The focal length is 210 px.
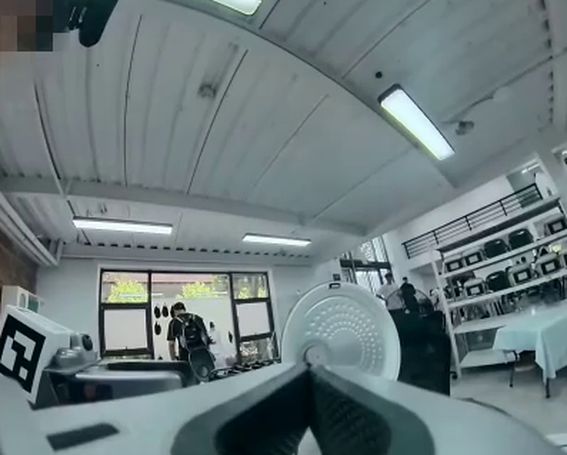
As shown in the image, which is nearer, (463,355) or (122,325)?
(463,355)

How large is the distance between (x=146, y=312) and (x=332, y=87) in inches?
173.22

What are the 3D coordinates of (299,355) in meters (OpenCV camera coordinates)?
(0.022, 0.214, 0.323)

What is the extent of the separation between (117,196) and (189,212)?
0.873 m

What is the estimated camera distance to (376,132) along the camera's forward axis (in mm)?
2039

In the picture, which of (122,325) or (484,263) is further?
(122,325)

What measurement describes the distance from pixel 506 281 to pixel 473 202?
5393 millimetres

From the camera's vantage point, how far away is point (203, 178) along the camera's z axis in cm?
243.0

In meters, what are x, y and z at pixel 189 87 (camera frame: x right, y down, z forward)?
(-0.721, -1.059, 1.490)

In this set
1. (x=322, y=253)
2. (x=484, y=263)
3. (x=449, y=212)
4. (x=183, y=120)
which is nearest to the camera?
(x=183, y=120)

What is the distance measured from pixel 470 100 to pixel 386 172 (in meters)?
1.301

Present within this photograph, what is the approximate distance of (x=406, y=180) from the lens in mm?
2819

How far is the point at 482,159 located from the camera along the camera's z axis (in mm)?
2376

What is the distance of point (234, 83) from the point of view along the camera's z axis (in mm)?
1522

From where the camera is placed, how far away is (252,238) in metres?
3.195

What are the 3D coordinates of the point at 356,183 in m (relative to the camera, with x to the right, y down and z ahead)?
(0.974, -0.612, 2.838)

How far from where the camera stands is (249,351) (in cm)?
412.1

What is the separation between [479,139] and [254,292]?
4.871 metres

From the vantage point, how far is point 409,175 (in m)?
2.709

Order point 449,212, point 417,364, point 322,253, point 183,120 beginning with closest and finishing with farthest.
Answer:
point 417,364, point 183,120, point 322,253, point 449,212

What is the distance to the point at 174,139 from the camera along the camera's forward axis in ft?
6.203

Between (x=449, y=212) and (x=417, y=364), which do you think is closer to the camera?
(x=417, y=364)

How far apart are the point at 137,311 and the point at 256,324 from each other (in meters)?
2.416
